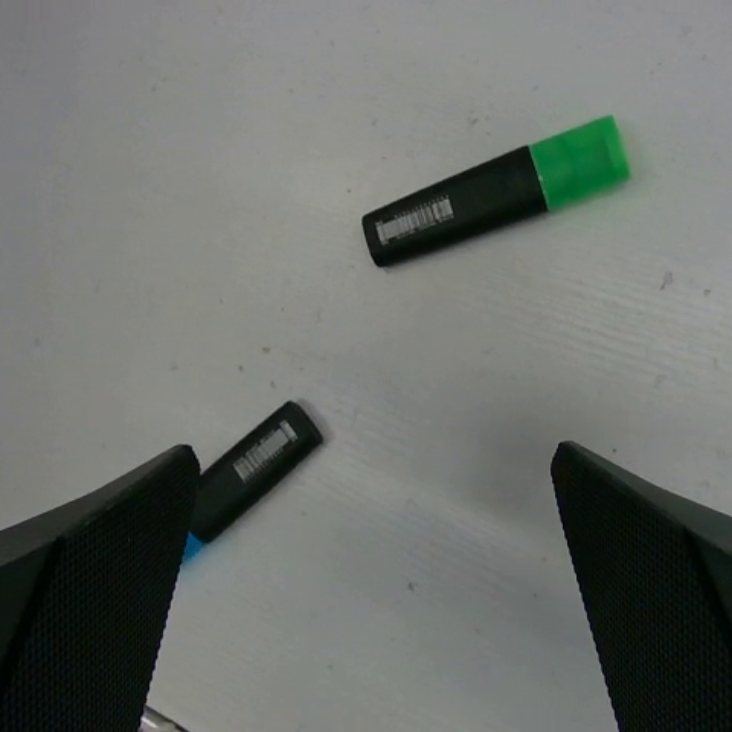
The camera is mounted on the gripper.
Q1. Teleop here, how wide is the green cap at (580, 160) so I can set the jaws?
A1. 3.2 centimetres

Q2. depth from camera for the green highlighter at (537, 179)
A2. 22.5 centimetres

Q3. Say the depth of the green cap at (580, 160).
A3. 22.1 centimetres

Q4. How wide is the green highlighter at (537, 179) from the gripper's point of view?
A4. 2.5 centimetres

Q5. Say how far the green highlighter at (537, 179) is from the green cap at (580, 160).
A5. 1.6 centimetres

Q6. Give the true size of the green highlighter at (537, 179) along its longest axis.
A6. 10.3 centimetres

